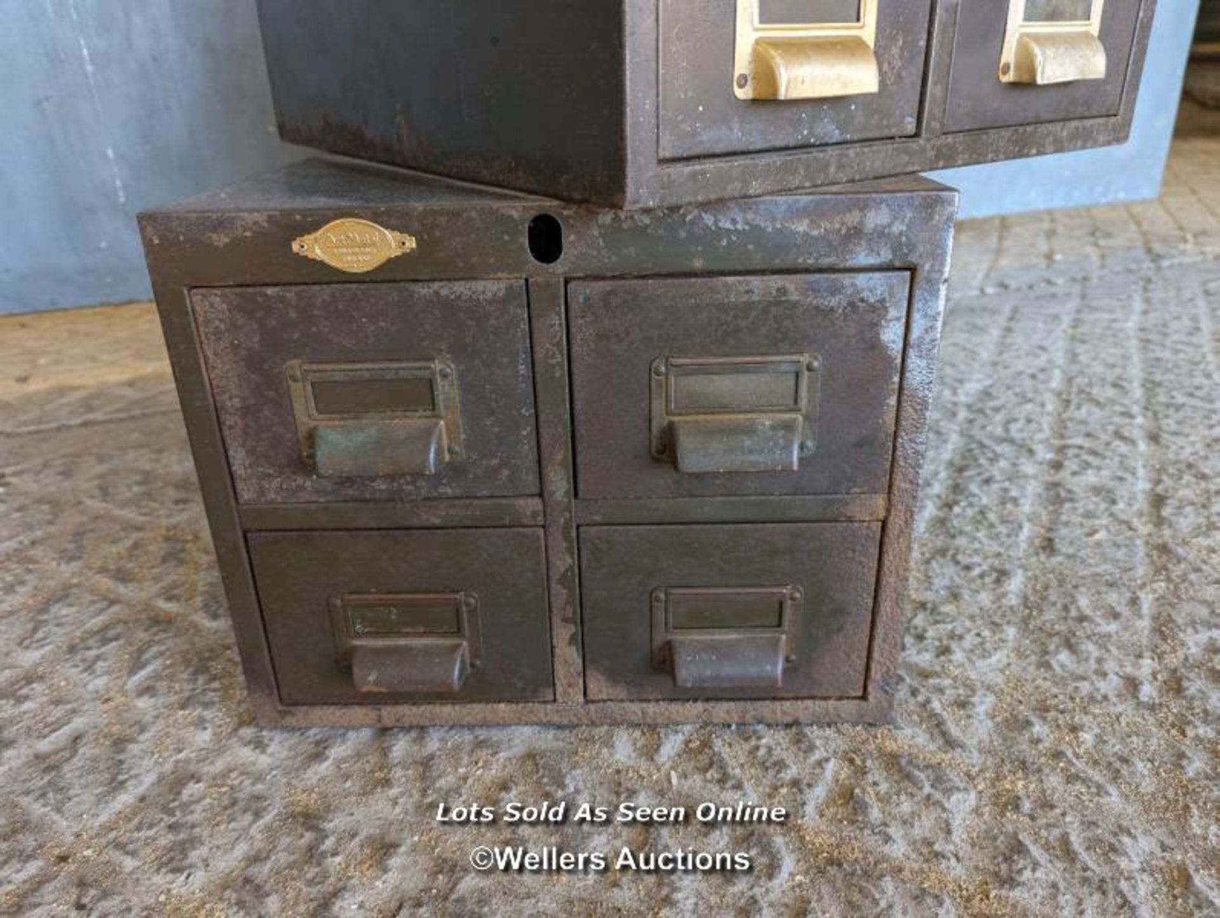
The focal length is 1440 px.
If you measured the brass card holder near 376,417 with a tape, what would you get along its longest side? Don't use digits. Eight centimetres.
